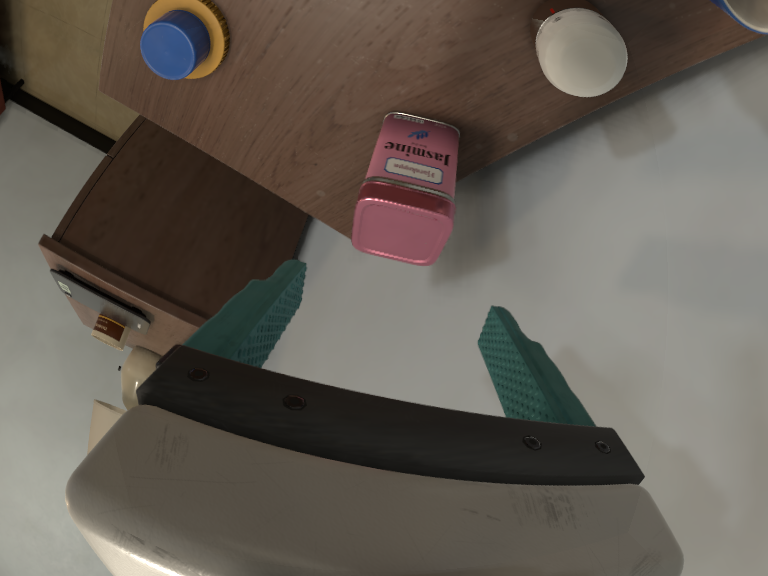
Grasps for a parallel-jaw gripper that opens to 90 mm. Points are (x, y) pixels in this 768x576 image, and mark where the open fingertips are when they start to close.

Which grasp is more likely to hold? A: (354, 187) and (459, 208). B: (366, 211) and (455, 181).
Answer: A

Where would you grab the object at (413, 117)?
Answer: [[353, 192], [460, 208]]

